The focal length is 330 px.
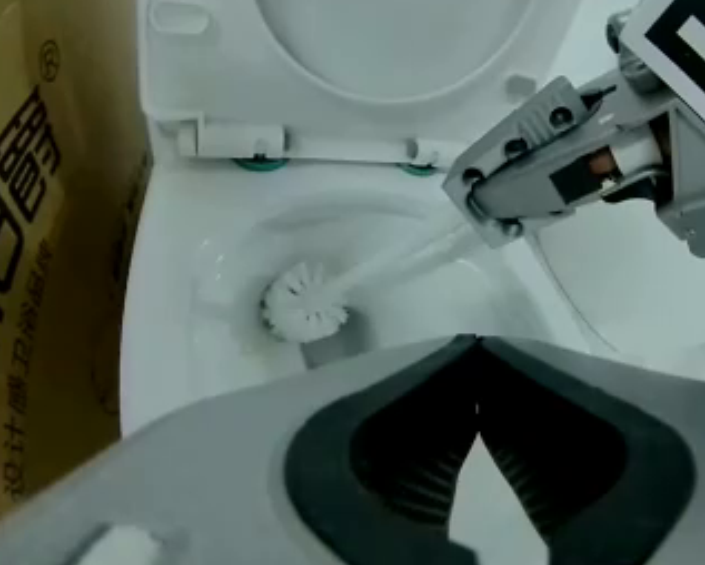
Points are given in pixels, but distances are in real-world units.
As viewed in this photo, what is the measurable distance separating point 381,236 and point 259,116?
0.618 ft

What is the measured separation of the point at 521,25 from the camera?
0.684 ft

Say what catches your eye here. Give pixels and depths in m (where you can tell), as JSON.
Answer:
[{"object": "toilet bowl", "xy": [174, 283], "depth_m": 0.250}, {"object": "toilet brush", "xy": [301, 301]}]

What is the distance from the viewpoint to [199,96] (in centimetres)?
23.6

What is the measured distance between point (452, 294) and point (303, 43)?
30.6 centimetres

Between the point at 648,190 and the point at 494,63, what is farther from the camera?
the point at 494,63

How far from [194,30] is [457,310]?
36.8 cm

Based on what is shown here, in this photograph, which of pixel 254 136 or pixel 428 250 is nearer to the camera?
pixel 254 136

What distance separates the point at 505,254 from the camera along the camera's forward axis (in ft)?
1.050

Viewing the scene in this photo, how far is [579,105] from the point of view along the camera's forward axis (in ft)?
0.399

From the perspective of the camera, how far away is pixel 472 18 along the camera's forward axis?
0.214m

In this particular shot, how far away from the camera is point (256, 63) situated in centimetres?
22.1

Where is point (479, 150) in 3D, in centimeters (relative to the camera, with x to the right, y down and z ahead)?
(6.9, -7.3, 16.8)

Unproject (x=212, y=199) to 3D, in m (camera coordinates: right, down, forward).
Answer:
(-0.121, -0.064, 0.287)

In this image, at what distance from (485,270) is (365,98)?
0.220 m

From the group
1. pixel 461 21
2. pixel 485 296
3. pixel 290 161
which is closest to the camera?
pixel 461 21

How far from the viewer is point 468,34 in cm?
22.5

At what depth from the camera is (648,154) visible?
0.098m
